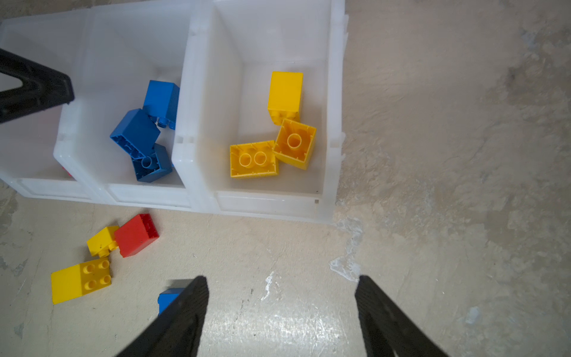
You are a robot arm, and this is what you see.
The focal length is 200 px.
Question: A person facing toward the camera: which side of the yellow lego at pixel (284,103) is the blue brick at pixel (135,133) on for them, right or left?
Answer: right

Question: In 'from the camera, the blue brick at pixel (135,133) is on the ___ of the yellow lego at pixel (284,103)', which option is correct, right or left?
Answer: left

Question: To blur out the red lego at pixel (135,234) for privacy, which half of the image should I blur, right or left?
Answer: left

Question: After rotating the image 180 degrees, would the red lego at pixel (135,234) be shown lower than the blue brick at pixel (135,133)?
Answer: no

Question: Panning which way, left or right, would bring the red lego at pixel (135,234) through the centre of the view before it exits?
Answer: left

